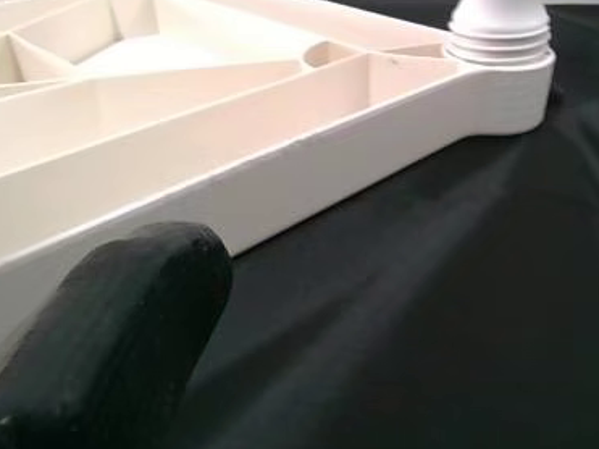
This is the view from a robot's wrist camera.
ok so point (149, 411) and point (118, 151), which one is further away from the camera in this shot point (118, 151)
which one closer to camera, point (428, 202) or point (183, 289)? point (183, 289)
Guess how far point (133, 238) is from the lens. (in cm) 9.4 cm
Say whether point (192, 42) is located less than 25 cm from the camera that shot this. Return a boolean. false
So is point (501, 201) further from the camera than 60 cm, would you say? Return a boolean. false
